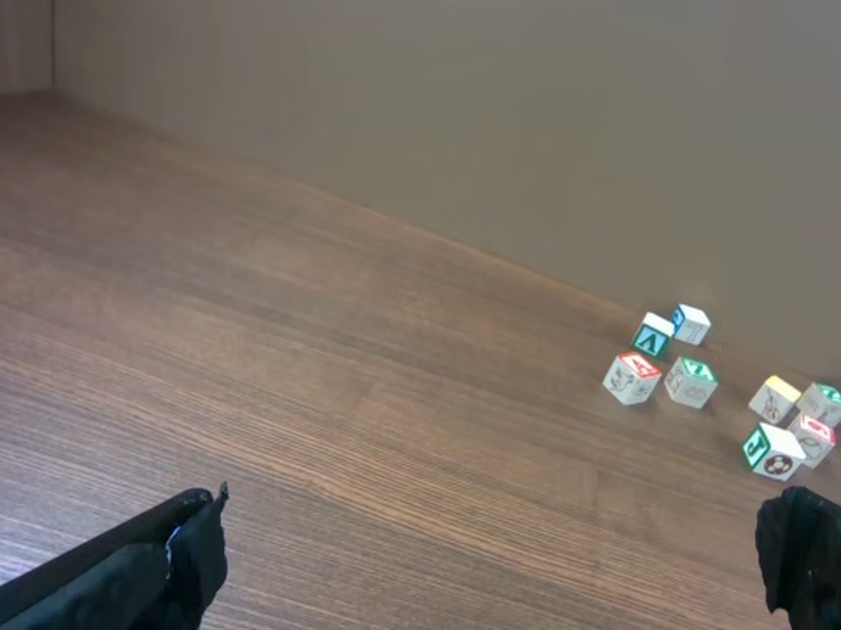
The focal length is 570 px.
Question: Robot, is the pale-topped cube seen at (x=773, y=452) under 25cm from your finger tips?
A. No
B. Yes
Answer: A.

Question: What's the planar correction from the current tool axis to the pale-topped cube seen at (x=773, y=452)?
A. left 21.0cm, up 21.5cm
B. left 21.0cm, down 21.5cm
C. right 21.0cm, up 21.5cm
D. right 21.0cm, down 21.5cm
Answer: D.

